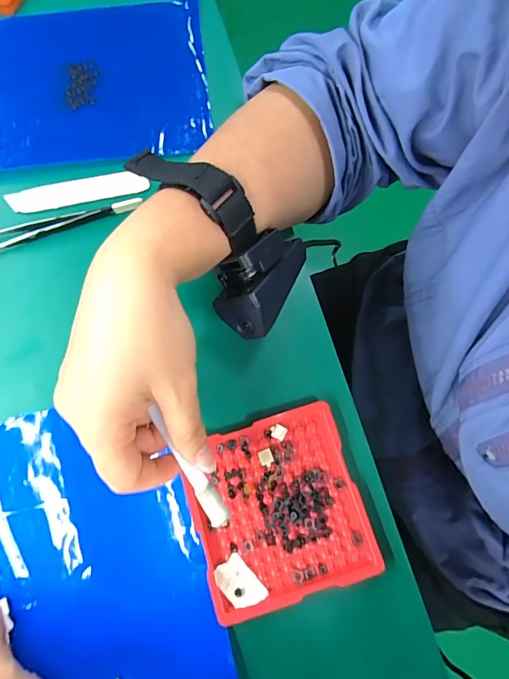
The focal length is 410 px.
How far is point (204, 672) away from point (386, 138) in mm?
342

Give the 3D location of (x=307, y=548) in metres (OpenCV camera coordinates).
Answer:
(0.031, 0.122, 0.266)

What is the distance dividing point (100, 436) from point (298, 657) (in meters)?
0.178

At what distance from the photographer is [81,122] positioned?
0.985 ft

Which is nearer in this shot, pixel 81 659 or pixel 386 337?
pixel 81 659

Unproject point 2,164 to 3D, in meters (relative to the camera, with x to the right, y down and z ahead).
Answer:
(-0.187, -0.131, 0.289)

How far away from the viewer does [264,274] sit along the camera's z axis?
231mm

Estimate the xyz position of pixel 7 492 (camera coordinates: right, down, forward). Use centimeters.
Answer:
(-15.6, 9.4, 27.0)

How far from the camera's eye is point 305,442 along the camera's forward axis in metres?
0.276

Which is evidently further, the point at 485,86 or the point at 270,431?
the point at 270,431

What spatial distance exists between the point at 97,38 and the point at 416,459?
1.383 feet

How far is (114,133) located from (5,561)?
0.296 metres

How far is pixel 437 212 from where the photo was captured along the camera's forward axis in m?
0.279

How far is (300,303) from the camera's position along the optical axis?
30.1 centimetres

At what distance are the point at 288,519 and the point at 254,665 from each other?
0.262ft

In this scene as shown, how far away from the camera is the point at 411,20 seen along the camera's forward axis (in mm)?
217

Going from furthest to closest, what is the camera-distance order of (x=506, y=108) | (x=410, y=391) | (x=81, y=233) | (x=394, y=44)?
(x=410, y=391)
(x=81, y=233)
(x=394, y=44)
(x=506, y=108)

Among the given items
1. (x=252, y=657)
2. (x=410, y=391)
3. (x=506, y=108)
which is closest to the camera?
(x=506, y=108)

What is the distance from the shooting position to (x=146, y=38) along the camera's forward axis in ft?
1.009

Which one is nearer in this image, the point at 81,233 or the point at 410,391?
the point at 81,233

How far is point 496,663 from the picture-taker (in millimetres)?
419

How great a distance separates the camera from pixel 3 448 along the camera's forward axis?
0.270 metres

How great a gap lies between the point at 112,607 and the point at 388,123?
1.130 feet
